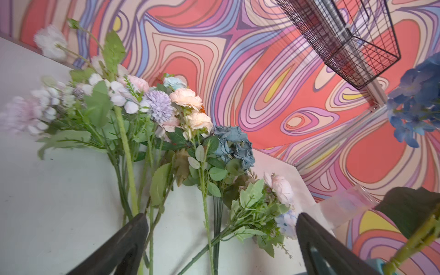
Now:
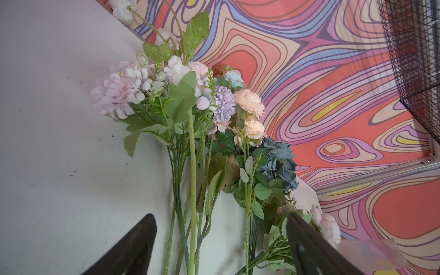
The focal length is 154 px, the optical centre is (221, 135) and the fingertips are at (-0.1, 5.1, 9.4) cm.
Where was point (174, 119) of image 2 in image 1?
[100, 126]
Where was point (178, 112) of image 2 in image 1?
[101, 119]
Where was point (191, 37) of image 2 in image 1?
[110, 54]
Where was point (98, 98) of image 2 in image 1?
[4, 120]
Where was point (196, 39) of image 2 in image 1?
[116, 56]
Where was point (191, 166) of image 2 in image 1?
[126, 163]
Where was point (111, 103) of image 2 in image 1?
[17, 122]
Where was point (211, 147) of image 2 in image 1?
[161, 147]
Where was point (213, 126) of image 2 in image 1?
[160, 129]
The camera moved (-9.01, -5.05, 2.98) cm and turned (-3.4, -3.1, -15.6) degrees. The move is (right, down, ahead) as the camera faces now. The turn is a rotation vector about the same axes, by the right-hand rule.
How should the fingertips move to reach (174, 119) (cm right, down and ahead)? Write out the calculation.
Same point in image 1: (100, 126)
Lens distortion: small
With the camera's turn undone = (100, 126) rotated by (3.4, 3.1, 15.6) degrees = (119, 87)
Shift in x = 119 - 174 = -55 px
Pixels from centre = 119 - 221 = -102 px
Depth = (focal length * move right - pixels from centre * move ahead) / shift = (154 * (-9.01) - (-102) * 2.98) / (-55) = (-1387.54 - (-303.96)) / (-55) = -1083.58 / (-55) = 19.7 cm
Right of the camera = (x - centre x) * depth / focal length = (174 - 221) * 19.7 / 154 = -6.0 cm
Down from the camera = (y - centre y) * depth / focal length = (119 - 135) * 19.7 / 154 = -2.0 cm
From the fingertips = (right, down, depth) - fingertips = (-6.0, -2.0, 19.7) - (-0.1, 5.1, 9.4) = (-5.9, -7.1, 10.3) cm
Between the fingers? no
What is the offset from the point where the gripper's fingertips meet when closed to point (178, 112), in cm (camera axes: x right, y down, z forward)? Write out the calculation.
Same point in image 1: (101, 119)
Lens distortion: small
With the camera's turn undone = (101, 119) rotated by (3.4, 3.1, 15.6) degrees = (122, 81)
Shift in x = 122 - 178 = -56 px
Pixels from centre = 122 - 221 = -99 px
Depth = (focal length * move right - pixels from centre * move ahead) / shift = (154 * (-9.01) - (-99) * 2.98) / (-56) = (-1387.54 - (-295.02)) / (-56) = -1092.52 / (-56) = 19.5 cm
Right of the camera: about -5.4 cm
Down from the camera: about -2.7 cm
From the fingertips = (right, down, depth) - fingertips = (-5.4, -2.7, 19.5) - (-0.1, 5.1, 9.4) = (-5.3, -7.8, 10.1) cm
Between the fingers? no
